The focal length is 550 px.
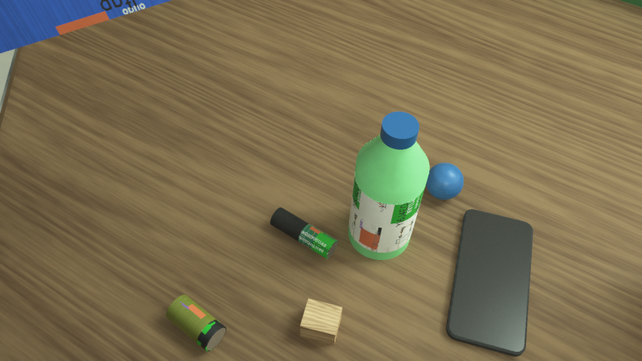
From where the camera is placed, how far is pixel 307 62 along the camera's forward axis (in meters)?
0.73

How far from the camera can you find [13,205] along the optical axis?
58.3 cm

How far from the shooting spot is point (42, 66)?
0.71 metres

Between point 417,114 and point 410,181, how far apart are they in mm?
234

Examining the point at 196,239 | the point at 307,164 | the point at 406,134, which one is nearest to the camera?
the point at 406,134

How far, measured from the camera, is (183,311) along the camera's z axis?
48.8 centimetres

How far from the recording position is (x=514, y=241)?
0.56 metres

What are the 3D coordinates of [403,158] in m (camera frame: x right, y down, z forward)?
(0.068, -0.018, 0.451)

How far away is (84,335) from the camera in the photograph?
499 millimetres

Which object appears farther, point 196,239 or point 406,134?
point 196,239

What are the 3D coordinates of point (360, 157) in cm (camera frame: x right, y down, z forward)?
(3.4, -2.0, 47.8)

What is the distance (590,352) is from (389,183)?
0.806 feet

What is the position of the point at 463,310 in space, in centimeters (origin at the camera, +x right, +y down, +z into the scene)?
(13.3, 12.1, 51.3)

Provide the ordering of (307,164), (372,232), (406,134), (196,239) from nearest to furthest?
1. (406,134)
2. (372,232)
3. (196,239)
4. (307,164)

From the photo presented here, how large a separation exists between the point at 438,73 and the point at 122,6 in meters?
0.45

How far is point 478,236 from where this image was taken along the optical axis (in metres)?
0.56

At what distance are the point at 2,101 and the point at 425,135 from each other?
0.51m

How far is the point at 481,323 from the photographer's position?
0.51 metres

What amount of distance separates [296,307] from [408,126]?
0.669 ft

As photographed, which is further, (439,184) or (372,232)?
(439,184)

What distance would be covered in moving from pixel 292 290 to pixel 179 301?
10.6cm

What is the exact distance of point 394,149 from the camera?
44.7cm
